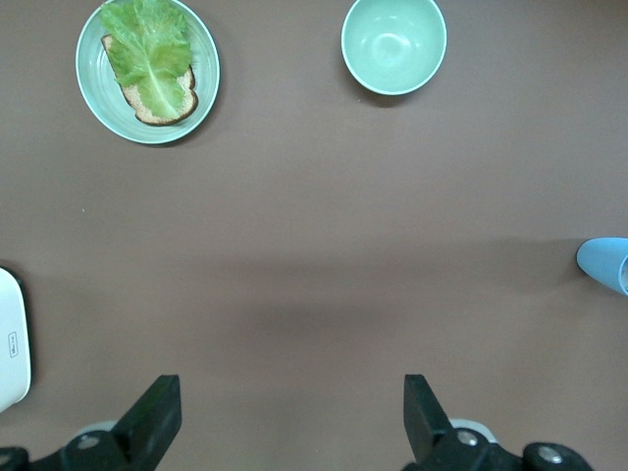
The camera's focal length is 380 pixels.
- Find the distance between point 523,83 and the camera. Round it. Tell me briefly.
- That's 0.54 m.
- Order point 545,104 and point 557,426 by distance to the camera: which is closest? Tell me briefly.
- Should be point 545,104.
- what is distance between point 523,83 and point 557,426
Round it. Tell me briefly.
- Just about 0.55 m.
